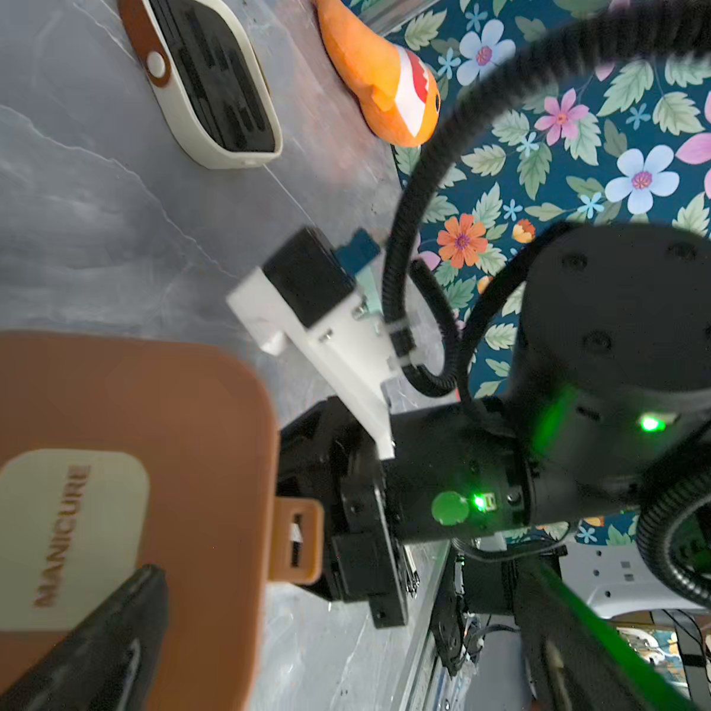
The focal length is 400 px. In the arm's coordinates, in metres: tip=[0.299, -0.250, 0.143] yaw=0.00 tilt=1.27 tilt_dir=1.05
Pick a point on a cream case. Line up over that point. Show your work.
Cream case: pixel (207, 74)
Where the gripper would land: (70, 587)
Offset right in the picture ≈ -0.019 m (measured in the arm's xy plane; from this camera angle, the point appears right of the landing spot)
Offset up in the picture ≈ 0.287 m
Picture right, in the arm's axes = (cos(yaw), sin(yaw)) = (cos(0.00), sin(0.00)) = (1.000, 0.000)
Picture up, in the arm's axes = (-sin(yaw), cos(yaw)) = (0.000, 1.000)
Move = offset right × picture right + offset up × picture up = -0.019 × (1.000, 0.000) + 0.287 × (0.000, 1.000) = (-0.019, 0.287) m
New position = tip + move = (0.299, -0.250) + (-0.019, 0.287) = (0.280, 0.037) m
Distance to move = √((-0.019)² + 0.287²) = 0.288 m
Lined up before moving (within 0.02 m)? 0.288 ≥ 0.02, so no
